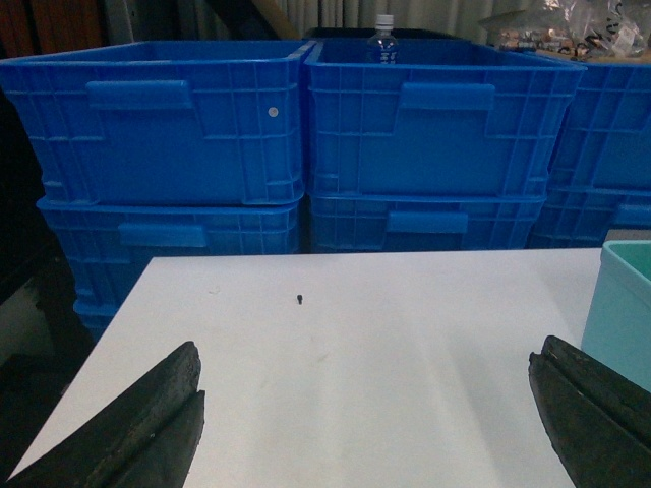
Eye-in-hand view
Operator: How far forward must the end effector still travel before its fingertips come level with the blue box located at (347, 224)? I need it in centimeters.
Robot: Something like 41.5 centimeters.
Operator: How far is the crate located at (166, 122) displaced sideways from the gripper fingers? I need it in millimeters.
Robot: Close to 187 millimeters to the left.
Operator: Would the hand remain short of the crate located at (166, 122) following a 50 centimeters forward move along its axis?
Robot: no
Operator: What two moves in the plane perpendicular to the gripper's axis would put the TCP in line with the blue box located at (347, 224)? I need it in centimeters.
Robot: Move the gripper 0.8 centimeters to the right and 17.1 centimeters down.
